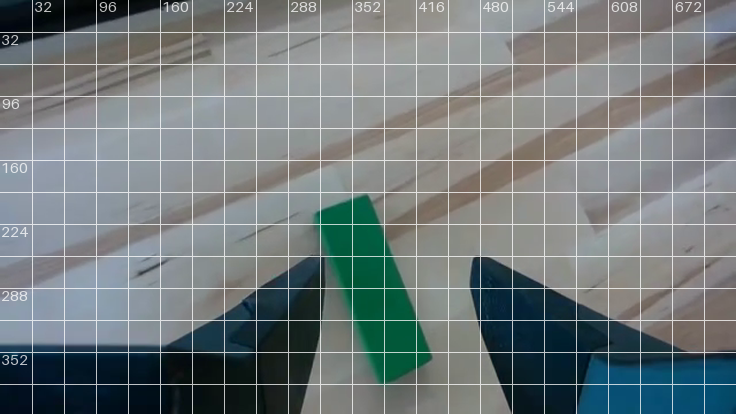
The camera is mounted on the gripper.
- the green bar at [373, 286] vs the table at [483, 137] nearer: The green bar
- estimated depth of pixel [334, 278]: 16.4 cm
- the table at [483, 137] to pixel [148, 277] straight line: 16.6 cm
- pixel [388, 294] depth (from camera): 15.4 cm
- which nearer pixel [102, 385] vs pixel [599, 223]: Pixel [102, 385]
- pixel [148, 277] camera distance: 14.9 cm
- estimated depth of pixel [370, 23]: 18.8 cm
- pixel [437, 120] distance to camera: 18.7 cm
